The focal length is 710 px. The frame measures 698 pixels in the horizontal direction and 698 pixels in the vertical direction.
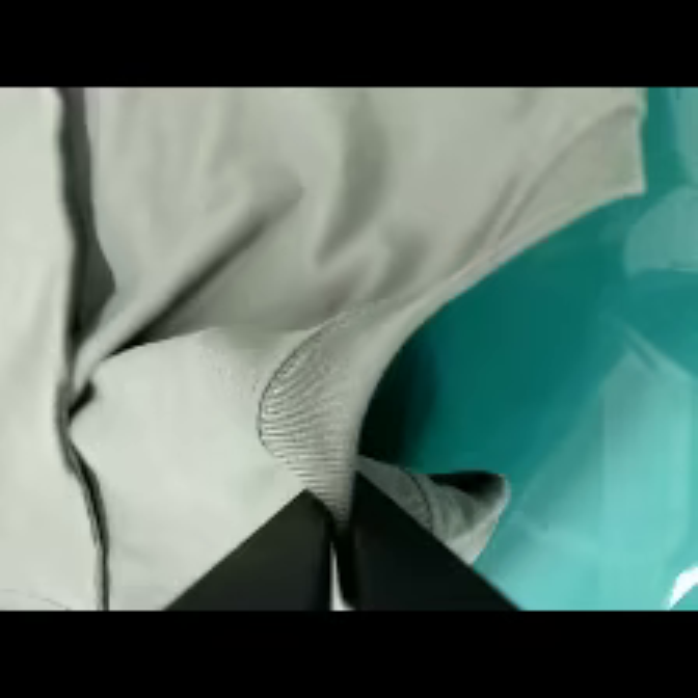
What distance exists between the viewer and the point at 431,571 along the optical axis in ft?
0.38

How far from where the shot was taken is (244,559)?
119 millimetres

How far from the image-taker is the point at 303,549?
124 millimetres

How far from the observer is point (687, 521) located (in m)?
0.28

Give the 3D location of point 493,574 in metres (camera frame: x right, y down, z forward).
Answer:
(0.083, 0.082, 0.311)

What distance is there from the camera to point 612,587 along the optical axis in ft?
0.98

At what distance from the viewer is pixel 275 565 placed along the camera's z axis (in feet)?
0.39

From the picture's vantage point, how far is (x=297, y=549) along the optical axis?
12.4cm

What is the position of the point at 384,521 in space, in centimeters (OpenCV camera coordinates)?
(1.6, 2.6, 13.6)

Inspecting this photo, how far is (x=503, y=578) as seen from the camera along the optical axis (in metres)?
0.31

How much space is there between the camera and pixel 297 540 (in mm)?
128
